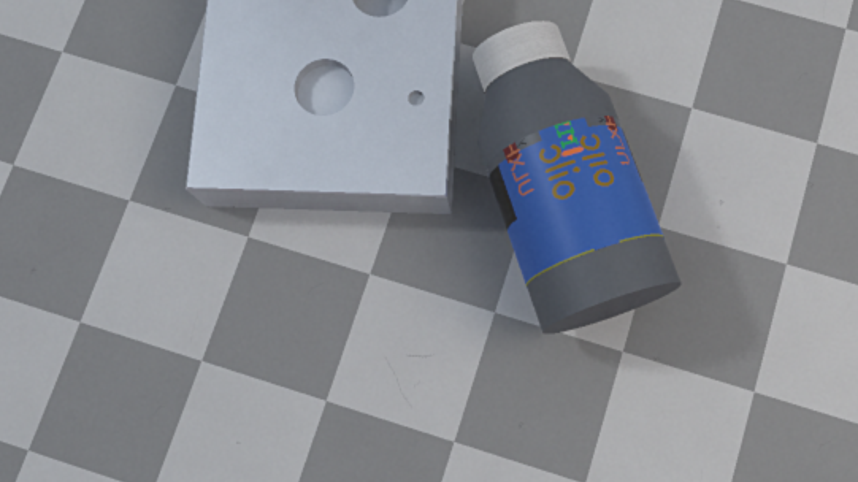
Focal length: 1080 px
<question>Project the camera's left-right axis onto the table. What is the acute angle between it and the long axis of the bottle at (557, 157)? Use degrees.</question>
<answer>72</answer>
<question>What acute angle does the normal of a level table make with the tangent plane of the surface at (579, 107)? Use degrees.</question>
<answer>65</answer>
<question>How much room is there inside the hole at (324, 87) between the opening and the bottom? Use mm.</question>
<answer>6</answer>
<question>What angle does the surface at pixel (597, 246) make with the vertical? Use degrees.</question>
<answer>88</answer>
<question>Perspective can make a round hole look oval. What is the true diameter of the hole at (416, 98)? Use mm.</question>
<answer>5</answer>
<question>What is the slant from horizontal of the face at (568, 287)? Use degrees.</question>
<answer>33</answer>
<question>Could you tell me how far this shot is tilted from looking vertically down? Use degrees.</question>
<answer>13</answer>
